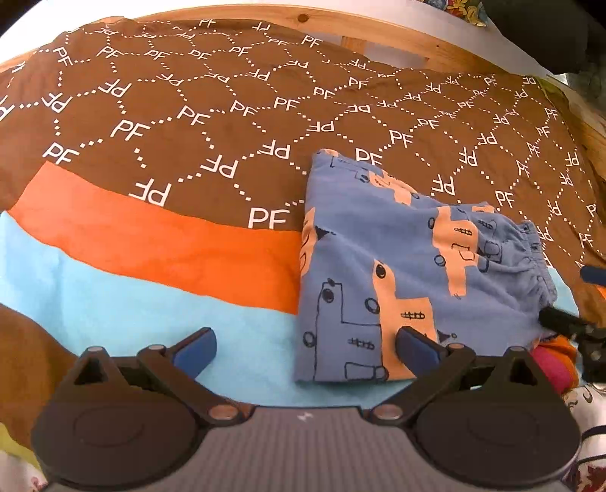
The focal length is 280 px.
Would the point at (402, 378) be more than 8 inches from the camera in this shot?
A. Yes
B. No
B
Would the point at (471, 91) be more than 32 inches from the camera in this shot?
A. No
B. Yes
A
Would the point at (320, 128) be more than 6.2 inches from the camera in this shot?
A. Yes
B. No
A
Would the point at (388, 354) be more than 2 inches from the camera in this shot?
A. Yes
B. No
A
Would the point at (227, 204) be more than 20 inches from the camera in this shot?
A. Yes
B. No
B
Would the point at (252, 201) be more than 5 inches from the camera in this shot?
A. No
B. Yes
B
